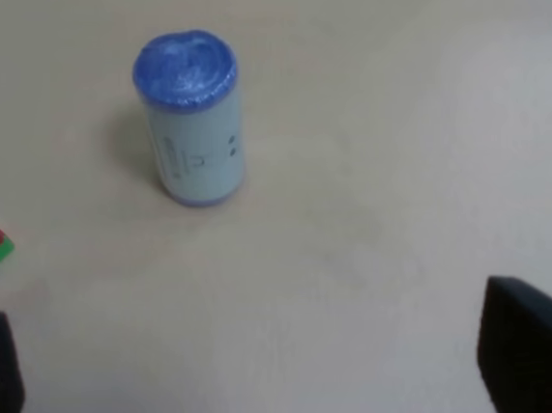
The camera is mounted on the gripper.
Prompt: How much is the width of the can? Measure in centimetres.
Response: 5.9 cm.

